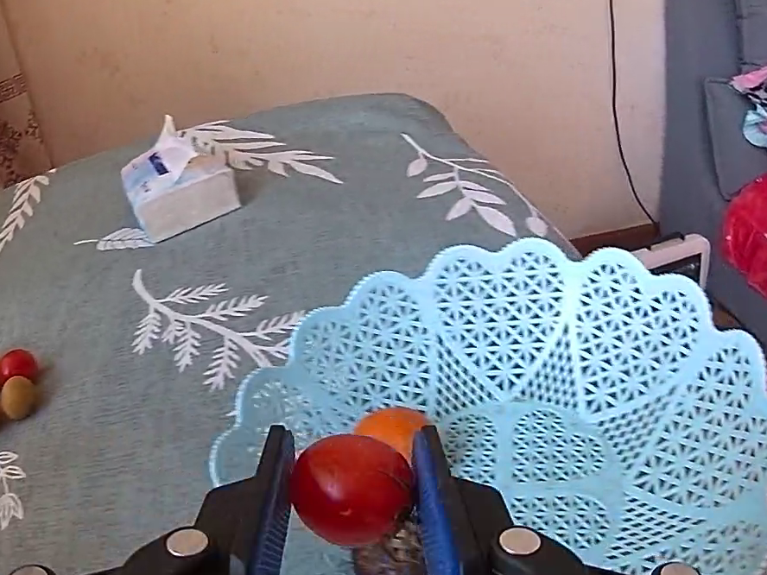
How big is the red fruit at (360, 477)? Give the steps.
Actual size ≈ 2.6 cm
Endpoints: (310, 528), (391, 447)
Size in pixels = √((391 - 310)² + (528 - 447)²) = 115 px
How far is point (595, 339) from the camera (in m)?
0.235
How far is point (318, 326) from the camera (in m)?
0.256
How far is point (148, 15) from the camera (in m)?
1.045
